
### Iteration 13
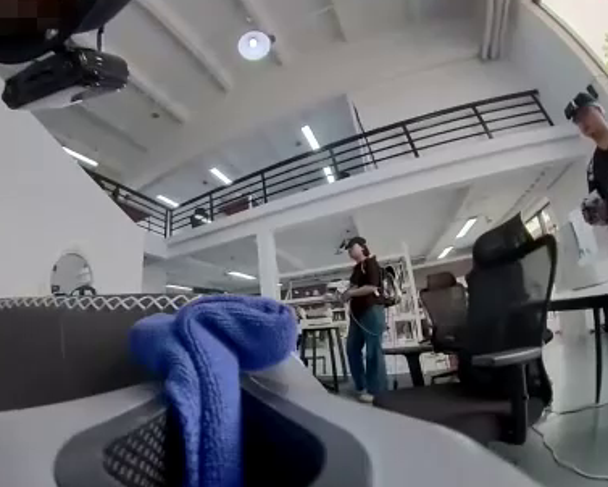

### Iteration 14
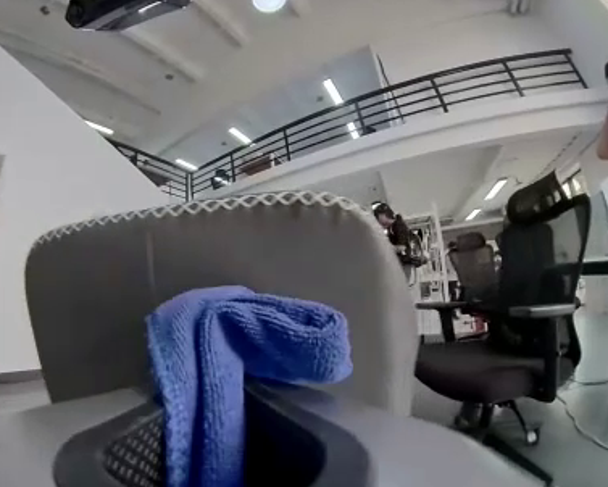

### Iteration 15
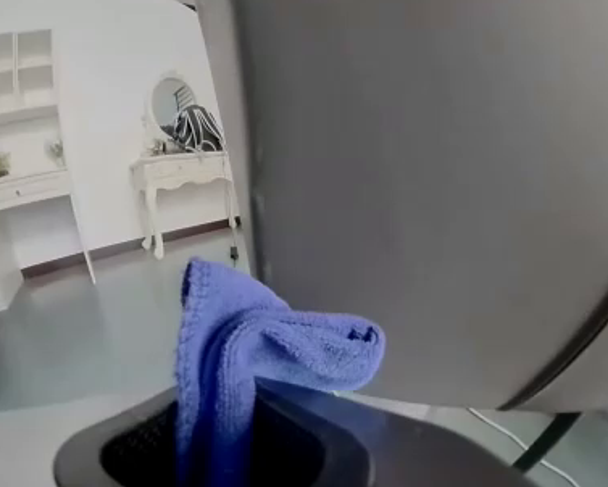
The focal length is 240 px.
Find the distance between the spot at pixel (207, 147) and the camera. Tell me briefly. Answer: Close to 6.0 feet.
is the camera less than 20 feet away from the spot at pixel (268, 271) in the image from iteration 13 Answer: yes
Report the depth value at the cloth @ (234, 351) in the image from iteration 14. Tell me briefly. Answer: 0.3 feet.
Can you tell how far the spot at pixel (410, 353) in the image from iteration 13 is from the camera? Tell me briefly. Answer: Its depth is about 3.6 feet.
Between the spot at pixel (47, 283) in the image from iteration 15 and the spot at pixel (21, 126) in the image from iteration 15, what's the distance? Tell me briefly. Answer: Around 4.1 feet, point to point.
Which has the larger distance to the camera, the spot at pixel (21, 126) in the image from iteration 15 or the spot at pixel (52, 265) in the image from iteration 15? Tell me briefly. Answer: I'd go with the spot at pixel (52, 265) in the image from iteration 15.
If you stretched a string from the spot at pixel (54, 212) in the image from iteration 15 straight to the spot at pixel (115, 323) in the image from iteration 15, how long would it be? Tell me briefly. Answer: Approximately 4.2 feet.
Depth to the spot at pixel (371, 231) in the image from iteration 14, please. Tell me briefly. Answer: Maybe 0.5 feet.
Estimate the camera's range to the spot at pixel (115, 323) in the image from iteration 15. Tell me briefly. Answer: Estimated at 2.9 feet.
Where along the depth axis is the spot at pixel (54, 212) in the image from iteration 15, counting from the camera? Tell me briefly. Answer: Looks like 4.1 feet.
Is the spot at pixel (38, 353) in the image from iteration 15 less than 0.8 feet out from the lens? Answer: no
